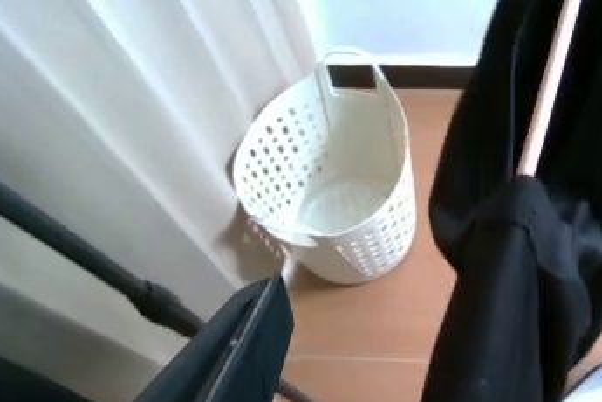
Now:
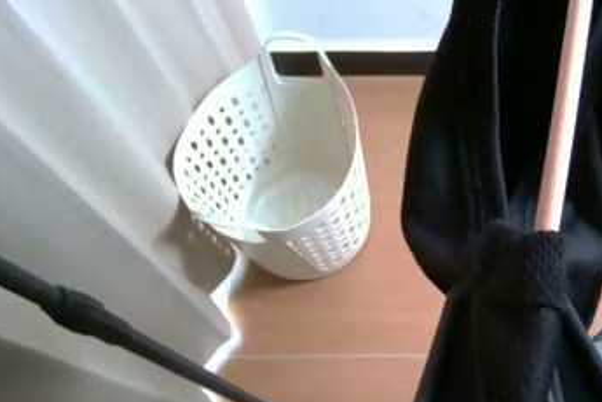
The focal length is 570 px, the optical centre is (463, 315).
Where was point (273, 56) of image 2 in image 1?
[329, 69]
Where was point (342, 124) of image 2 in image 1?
[393, 136]
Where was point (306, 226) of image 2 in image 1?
[355, 232]
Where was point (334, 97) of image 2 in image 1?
[386, 109]
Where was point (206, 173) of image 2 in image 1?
[262, 179]
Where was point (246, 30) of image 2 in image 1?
[305, 45]
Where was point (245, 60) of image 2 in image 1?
[303, 73]
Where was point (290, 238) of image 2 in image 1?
[340, 243]
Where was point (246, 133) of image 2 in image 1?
[301, 142]
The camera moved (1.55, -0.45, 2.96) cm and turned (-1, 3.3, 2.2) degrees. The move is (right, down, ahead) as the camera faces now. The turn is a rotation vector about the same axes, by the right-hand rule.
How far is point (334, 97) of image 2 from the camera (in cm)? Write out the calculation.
Match in image 1: (386, 109)
Lens distortion: small
Without the rotation = (386, 109) rotated by (1, -3.3, -2.2) degrees = (343, 99)
Disparity in x = 343 - 334 = 9 px, too small to triangulate
Depth: about 128.6 cm
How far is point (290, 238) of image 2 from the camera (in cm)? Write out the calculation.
Match in image 1: (340, 243)
Lens distortion: small
Without the rotation = (340, 243) rotated by (1, -3.3, -2.2) degrees = (302, 237)
Disparity in x = 302 - 290 = 12 px
Pixels from centre = 302 - 463 = -161 px
Depth = (focal length * move right - pixels from centre * move ahead) / disparity = (570 * 1.55 - (-161) * 2.96) / 12 = (883.5 - (-476.56)) / 12 = 1360.06 / 12 = 113.3 cm
